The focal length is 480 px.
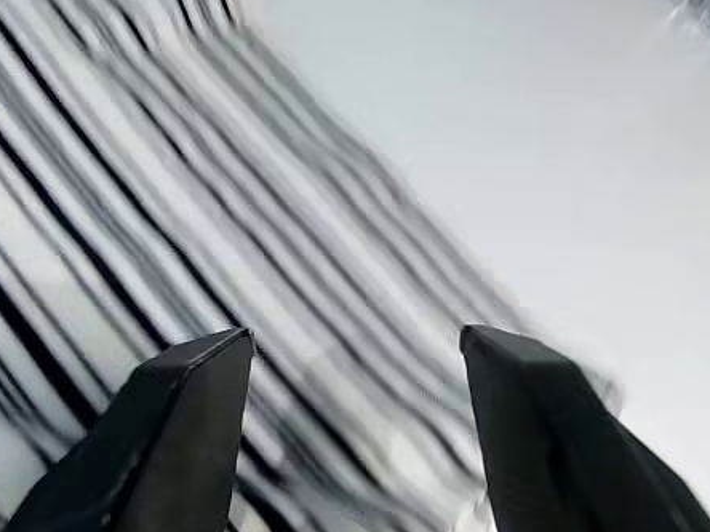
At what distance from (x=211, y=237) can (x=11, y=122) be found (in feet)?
0.233

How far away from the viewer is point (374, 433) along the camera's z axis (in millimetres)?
145

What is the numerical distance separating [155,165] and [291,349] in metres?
0.081

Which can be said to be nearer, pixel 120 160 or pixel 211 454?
pixel 211 454

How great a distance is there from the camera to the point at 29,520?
0.054 m

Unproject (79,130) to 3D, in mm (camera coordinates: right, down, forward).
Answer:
(-92, -45, 169)

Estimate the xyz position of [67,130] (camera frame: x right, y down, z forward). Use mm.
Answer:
(-95, -45, 168)

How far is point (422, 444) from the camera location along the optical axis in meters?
0.149

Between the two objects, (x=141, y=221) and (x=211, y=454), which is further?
(x=141, y=221)

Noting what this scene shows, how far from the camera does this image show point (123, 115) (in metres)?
0.181

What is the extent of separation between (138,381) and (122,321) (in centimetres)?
7.1

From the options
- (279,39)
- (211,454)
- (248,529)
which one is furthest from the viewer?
(279,39)

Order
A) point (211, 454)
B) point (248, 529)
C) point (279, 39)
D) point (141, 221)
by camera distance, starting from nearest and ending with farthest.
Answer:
point (211, 454), point (248, 529), point (141, 221), point (279, 39)

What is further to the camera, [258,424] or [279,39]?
[279,39]

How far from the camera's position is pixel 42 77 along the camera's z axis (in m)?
0.177

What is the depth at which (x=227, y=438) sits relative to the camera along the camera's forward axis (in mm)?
87

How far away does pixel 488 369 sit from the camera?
0.086m

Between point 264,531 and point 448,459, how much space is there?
0.063 m

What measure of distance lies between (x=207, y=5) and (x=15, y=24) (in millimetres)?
82

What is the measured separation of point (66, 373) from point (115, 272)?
0.034 metres

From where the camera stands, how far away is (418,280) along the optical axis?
194 millimetres

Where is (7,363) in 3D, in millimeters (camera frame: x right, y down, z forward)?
(-84, 24, 117)

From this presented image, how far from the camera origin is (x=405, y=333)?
6.89 inches
